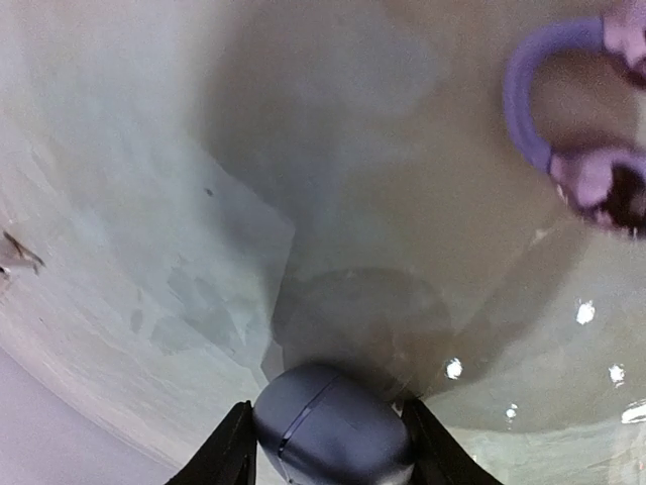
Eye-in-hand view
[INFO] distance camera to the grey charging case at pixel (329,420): 74 millimeters
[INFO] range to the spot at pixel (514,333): 67 millimeters
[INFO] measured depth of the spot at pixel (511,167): 46 millimeters
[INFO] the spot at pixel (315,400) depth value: 77 millimeters
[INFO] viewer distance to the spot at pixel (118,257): 86 millimeters
